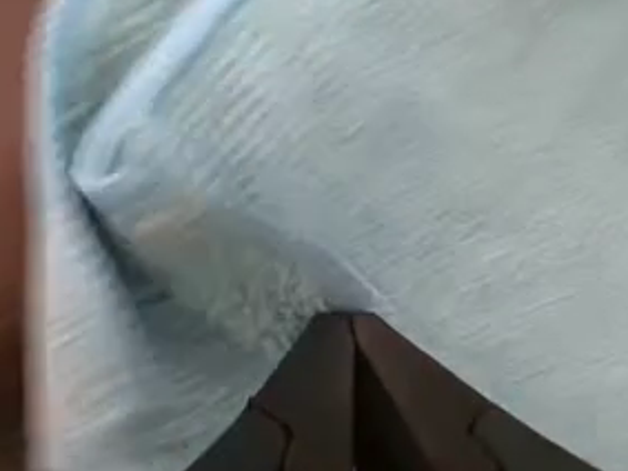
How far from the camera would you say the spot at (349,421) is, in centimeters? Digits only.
7.2
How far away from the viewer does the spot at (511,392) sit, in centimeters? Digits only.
11.8
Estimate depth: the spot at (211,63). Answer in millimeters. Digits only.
103
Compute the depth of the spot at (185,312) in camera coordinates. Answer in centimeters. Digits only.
10.4
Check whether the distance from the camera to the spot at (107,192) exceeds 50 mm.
Yes
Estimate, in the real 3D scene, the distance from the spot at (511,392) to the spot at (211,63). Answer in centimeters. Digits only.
7.0
